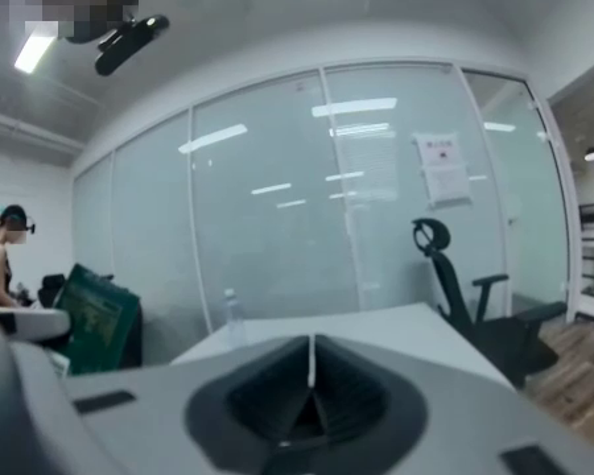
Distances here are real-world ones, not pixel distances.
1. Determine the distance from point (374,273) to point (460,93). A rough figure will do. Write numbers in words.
sixty inches
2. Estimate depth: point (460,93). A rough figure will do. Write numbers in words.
forty inches
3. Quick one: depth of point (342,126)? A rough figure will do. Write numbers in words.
forty-seven inches
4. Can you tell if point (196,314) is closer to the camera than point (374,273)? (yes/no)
no
